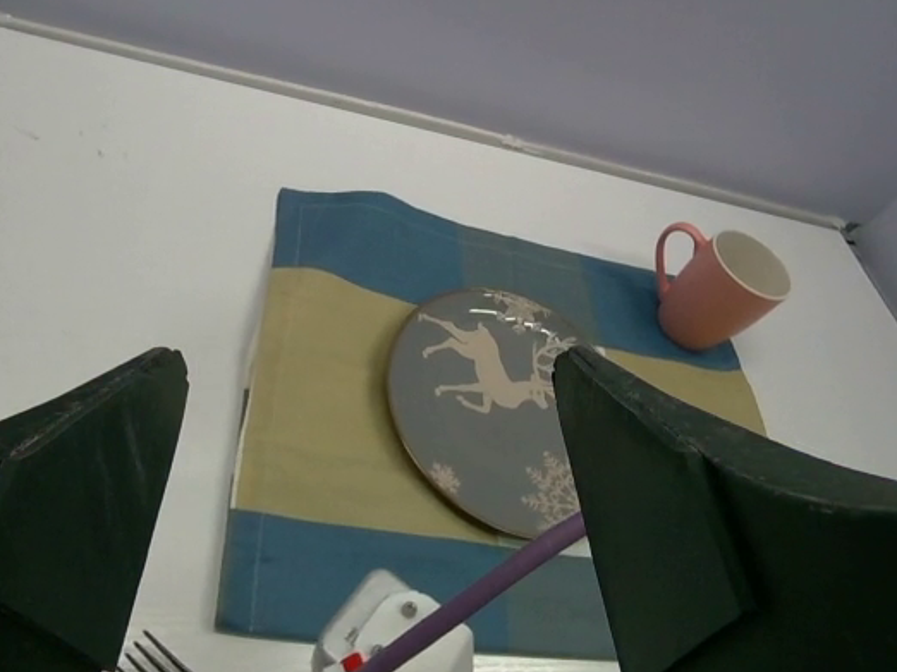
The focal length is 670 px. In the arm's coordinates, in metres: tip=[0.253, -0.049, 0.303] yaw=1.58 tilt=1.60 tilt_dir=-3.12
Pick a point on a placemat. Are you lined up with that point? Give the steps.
Placemat: pixel (332, 502)
Where the gripper would land if lowered straight down: (212, 654)
Offset right in the picture ≈ 0.060 m
Offset up in the picture ≈ 0.091 m
Picture right, in the arm's axes = (cos(yaw), sin(yaw)) = (cos(1.58), sin(1.58)) = (-0.009, 1.000)
Picture up, in the arm's axes = (-sin(yaw), cos(yaw)) = (-1.000, -0.009)
Move = offset right · picture right + offset up · picture up = 0.060 · (-0.009, 1.000) + 0.091 · (-1.000, -0.009) = (-0.092, 0.059) m
New position = tip + move = (0.253, -0.049) + (-0.092, 0.059) = (0.161, 0.010) m
Length of the move = √((-0.092)² + 0.059²) = 0.109 m
Lined up (within 0.02 m)? 0.109 ≥ 0.02, so no
